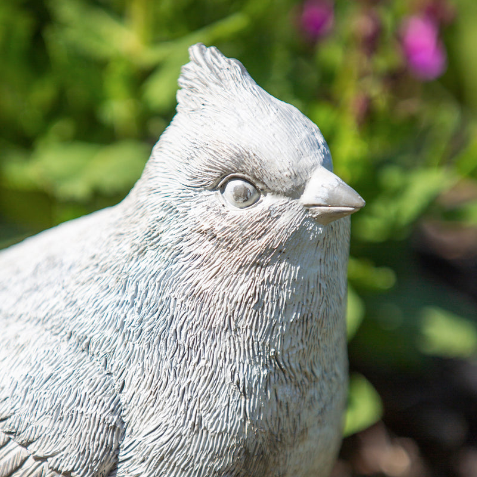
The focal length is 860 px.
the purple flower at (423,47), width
2.3 cm

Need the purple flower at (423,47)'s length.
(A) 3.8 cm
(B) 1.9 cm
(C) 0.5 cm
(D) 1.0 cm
(A)

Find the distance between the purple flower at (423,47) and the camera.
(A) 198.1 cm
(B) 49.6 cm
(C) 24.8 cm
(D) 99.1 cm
(B)

